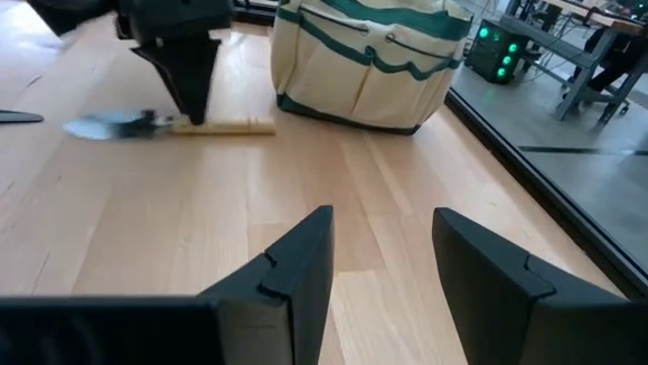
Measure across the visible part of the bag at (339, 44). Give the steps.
Physical size ≈ 18.7 cm
Opposite edges: (274, 28), (454, 73)
Size in the image = sqrt((454 - 274)^2 + (73 - 28)^2) = 186 px
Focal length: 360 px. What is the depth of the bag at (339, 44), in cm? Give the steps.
Depth = focal length * physical size / size in the image = 360 * 18.7 / 186 = 36.2 cm
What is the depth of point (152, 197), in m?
0.267
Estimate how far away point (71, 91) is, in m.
0.351
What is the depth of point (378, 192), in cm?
33.4
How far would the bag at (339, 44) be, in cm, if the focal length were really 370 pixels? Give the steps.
Depth = focal length * physical size / size in the image = 370 * 18.7 / 186 = 37.2 cm
